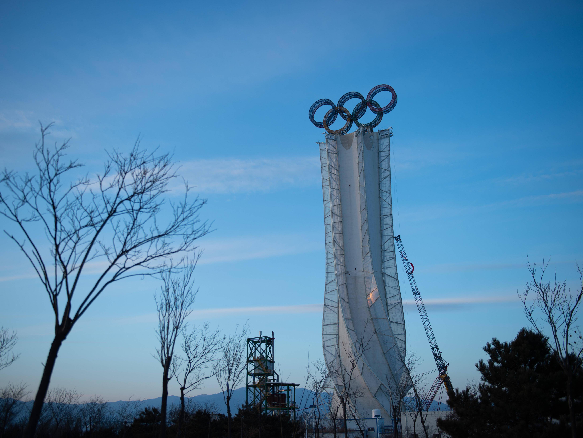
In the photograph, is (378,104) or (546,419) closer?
(546,419)

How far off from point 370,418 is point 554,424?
2821cm

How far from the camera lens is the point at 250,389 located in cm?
4523

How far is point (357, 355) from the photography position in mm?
44215

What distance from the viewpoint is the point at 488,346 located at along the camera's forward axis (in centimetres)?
2249

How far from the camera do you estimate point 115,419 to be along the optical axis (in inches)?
2674

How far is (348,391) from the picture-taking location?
30.6m

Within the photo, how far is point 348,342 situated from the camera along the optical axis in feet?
153

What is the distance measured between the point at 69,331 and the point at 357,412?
4168cm

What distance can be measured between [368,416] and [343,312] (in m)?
10.6

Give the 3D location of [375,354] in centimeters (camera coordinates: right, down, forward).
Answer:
(887, 1420, 4655)

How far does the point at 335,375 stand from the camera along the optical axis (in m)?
46.5

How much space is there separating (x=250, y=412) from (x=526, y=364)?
25831mm

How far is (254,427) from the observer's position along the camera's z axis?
37.3 metres

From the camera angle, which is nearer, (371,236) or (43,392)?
(43,392)

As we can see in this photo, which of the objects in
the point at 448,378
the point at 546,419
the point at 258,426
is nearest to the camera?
the point at 546,419

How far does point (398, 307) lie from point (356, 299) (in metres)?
4.63

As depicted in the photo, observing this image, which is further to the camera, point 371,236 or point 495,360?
point 371,236

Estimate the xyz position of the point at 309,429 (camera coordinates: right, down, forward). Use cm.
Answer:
(175, 2065, 4339)

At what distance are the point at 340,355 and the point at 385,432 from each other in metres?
8.90

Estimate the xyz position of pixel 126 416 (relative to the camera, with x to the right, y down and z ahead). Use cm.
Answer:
(-1874, 2244, 4970)

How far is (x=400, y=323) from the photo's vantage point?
4713 centimetres

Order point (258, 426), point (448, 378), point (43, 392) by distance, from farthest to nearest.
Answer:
point (448, 378), point (258, 426), point (43, 392)
